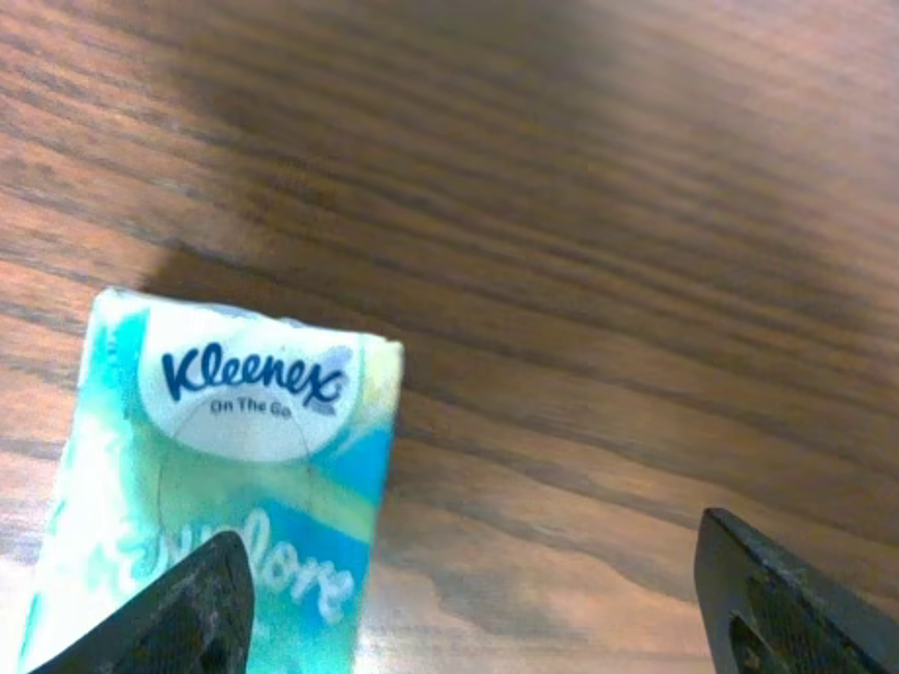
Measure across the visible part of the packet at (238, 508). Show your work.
Actual size ≈ 4.9 cm
Opposite edges: (59, 476), (372, 533)
Size in pixels = √((372 - 59)² + (533 - 476)²) = 318 px
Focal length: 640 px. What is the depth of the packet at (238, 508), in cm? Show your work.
Distance = focal length × actual size / size in pixels = 640 × 4.9 / 318 = 9.9 cm
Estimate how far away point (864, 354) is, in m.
0.18
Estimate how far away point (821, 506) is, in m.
0.17
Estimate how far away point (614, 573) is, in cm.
15.2
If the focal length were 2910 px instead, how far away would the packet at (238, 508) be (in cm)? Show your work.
Distance = focal length × actual size / size in pixels = 2910 × 4.9 / 318 = 44.8 cm
